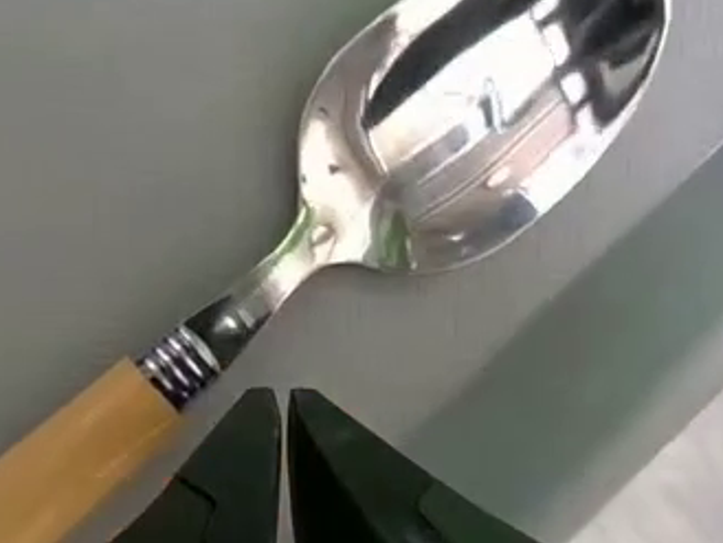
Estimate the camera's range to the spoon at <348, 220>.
Its depth is about 11.8 cm.
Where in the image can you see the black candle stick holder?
There isn't a black candle stick holder in this view.
